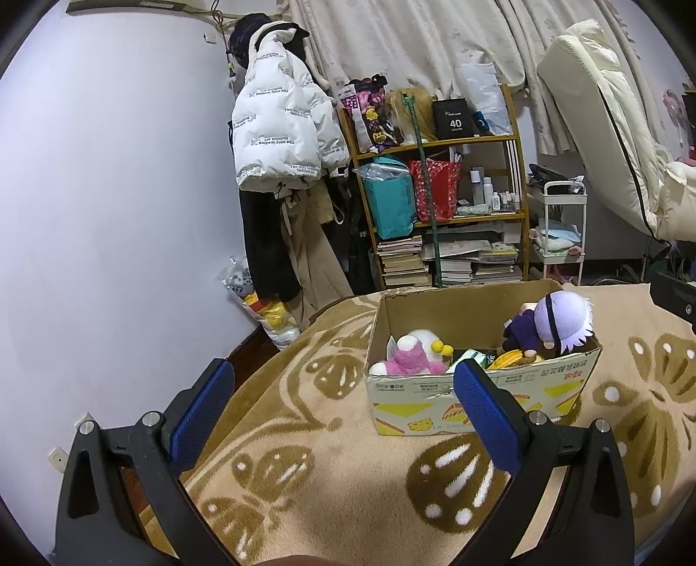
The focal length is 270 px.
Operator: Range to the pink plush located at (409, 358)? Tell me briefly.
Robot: The pink plush located at (409, 358) sits 24.0 cm from the camera.
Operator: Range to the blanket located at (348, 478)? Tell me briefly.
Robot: The blanket located at (348, 478) sits 24.0 cm from the camera.
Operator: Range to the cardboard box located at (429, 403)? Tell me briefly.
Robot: The cardboard box located at (429, 403) sits 22.9 cm from the camera.
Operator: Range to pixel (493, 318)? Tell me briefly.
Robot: Pixel (493, 318) sits 32.5 cm from the camera.
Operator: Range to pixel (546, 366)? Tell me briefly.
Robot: Pixel (546, 366) sits 17.9 cm from the camera.
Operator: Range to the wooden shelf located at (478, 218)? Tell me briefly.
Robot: The wooden shelf located at (478, 218) sits 97.4 cm from the camera.
